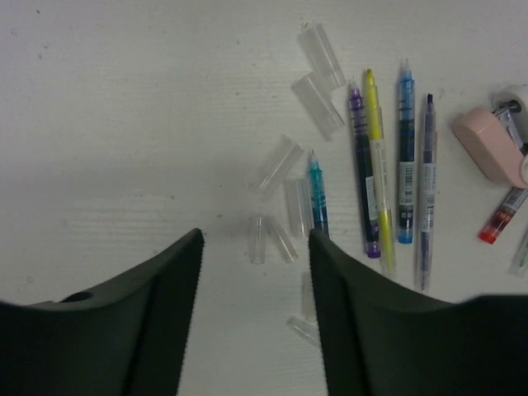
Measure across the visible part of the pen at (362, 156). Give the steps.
Physical size ≈ 12.1 cm
Edges: (354, 80), (373, 257)
Apparent size = √((373 − 354)² + (257 − 80)²) = 178 px
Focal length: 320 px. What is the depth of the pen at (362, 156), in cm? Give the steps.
Distance = focal length × physical size ÷ apparent size = 320 × 12.1 ÷ 178 = 21.8 cm
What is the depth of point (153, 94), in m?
0.202
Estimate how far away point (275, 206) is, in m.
0.220
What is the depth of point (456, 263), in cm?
23.7
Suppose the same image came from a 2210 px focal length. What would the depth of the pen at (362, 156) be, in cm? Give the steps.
Distance = focal length × physical size ÷ apparent size = 2210 × 12.1 ÷ 178 = 150.2 cm
